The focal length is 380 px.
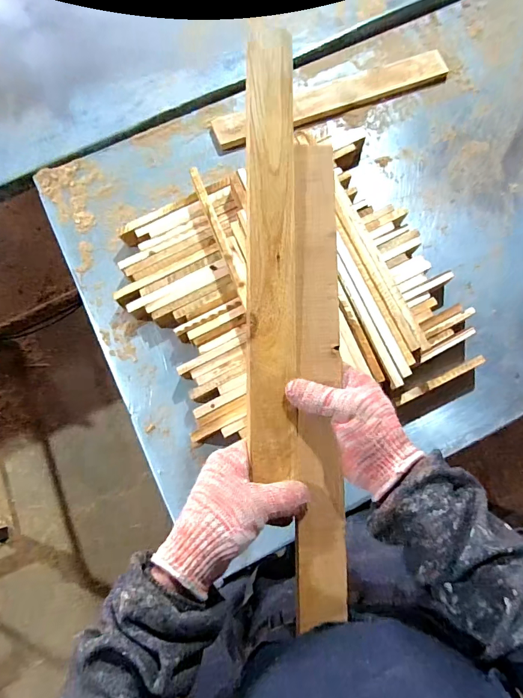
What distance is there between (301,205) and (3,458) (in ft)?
4.562

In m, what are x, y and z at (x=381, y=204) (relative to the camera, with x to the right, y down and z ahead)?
(0.256, -0.307, 0.818)

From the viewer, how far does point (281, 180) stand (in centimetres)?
39.5

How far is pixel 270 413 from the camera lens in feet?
1.234

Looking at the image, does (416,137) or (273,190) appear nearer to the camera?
(273,190)

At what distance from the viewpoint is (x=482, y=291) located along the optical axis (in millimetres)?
773

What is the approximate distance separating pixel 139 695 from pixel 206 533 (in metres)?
0.111

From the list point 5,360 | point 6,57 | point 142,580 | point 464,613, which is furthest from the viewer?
point 5,360

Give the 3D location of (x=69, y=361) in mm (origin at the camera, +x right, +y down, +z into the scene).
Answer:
(-694, 47, 1385)

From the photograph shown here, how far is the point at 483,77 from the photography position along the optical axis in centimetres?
91.4

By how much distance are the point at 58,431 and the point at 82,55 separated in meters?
1.116

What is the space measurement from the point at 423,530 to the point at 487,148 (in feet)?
2.906

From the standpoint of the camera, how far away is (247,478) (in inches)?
14.21

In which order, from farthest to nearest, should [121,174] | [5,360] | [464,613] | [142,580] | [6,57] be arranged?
[5,360] > [6,57] > [121,174] > [464,613] > [142,580]

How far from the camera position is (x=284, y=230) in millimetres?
393

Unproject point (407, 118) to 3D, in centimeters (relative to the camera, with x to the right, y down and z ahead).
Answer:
(33.5, -52.8, 87.8)

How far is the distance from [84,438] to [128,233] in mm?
874

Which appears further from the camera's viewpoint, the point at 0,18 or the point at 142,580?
the point at 0,18

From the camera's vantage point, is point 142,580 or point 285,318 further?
point 285,318

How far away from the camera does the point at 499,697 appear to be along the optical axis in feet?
0.808

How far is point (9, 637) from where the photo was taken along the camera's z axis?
4.066ft

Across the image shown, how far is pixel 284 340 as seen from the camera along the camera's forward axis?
0.386 metres

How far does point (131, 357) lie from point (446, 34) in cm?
106.7
